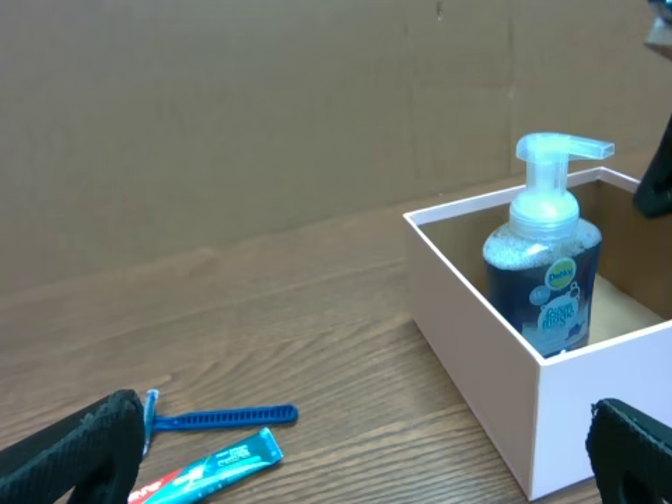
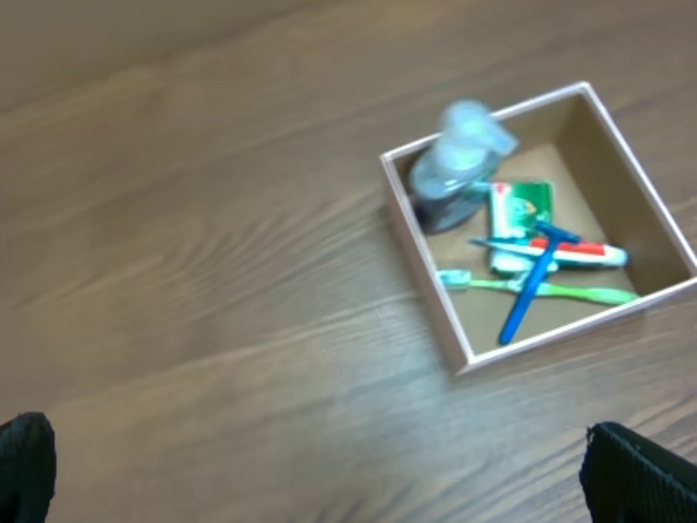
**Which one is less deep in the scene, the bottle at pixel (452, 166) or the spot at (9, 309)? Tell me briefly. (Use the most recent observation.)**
The bottle at pixel (452, 166) is closest.

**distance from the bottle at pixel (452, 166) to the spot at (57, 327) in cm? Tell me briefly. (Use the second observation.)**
The distance is about 43.2 cm.

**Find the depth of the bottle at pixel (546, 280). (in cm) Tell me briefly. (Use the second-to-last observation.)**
It's roughly 27.3 cm from the lens.

